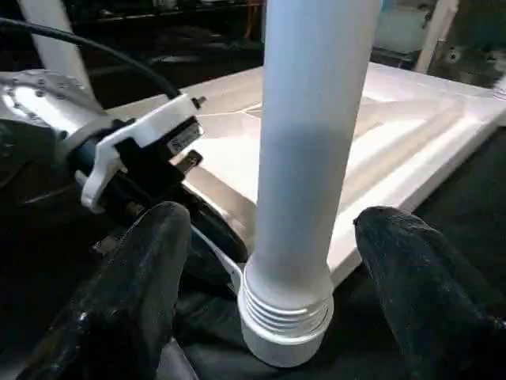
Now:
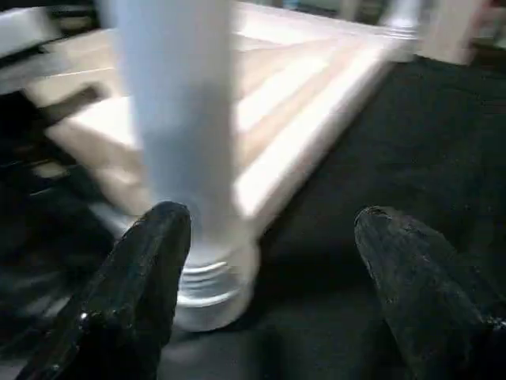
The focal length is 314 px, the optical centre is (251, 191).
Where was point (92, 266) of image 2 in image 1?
[183, 313]
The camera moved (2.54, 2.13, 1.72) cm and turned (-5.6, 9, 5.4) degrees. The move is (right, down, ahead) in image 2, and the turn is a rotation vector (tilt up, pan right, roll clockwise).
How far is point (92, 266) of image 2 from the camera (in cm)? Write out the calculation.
Match in image 1: (183, 313)
Lens distortion: small
With the camera's turn undone = (183, 313) rotated by (5.6, -9, -5.4) degrees = (143, 292)
Parallax in x = 143 − 92 = 51 px
Pixels from centre = 143 − 251 = -108 px
Depth = (focal length × move right − pixels from centre × move ahead) / parallax = (314 × 2.54 − (-108) × 1.72) / 51 = (797.56 − (-185.76)) / 51 = 983.32 / 51 = 19.3 cm
